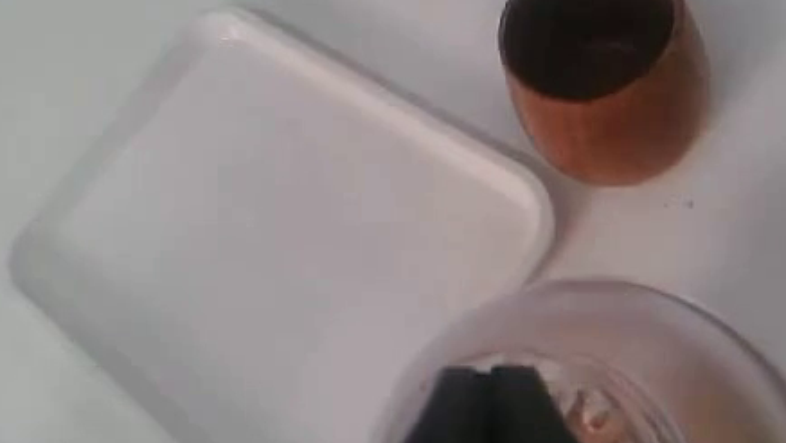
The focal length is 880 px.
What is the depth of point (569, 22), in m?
0.329
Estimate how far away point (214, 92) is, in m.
0.440
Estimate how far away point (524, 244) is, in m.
0.345
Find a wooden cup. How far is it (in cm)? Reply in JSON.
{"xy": [603, 49], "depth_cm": 33.9}
